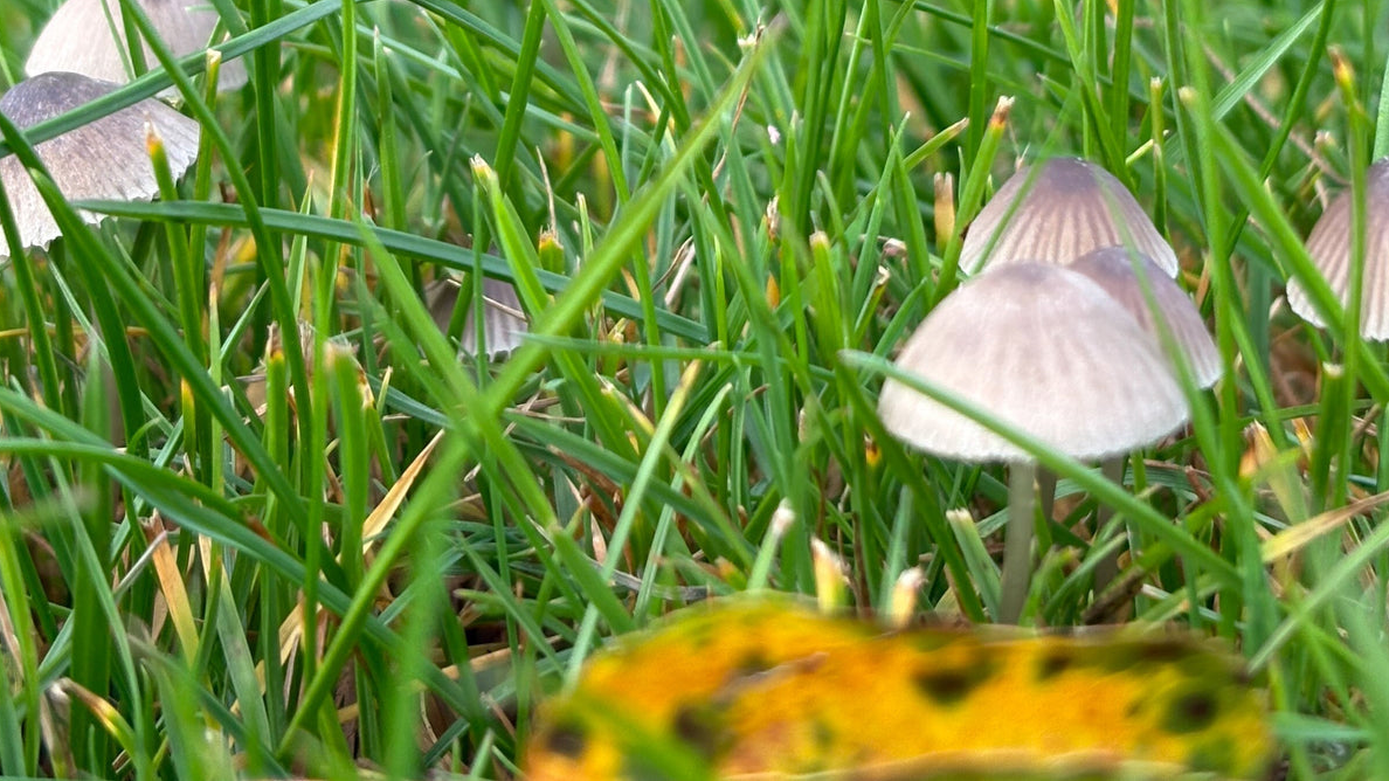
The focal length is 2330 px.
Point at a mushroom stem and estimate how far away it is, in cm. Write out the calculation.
Position in the image: (1017, 545)
Edge pixels: (1010, 623), (1024, 462)
Size in pixels = √((1024 - 1010)² + (623 - 462)²) = 162 px
True size ≈ 1.2 cm
Distance from the camera = focal length × true size / size in pixels = 2330 × 1.2 / 162 = 17.3 cm
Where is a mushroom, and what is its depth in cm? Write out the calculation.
Position in the image: (1032, 384)
Edge pixels: (896, 436), (1148, 334)
Size in pixels = √((1148 - 896)² + (436 - 334)²) = 272 px
True size ≈ 2.0 cm
Distance from the camera = focal length × true size / size in pixels = 2330 × 2.0 / 272 = 17.1 cm
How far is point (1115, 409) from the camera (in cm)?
16.5
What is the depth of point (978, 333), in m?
0.170
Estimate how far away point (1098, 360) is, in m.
0.167
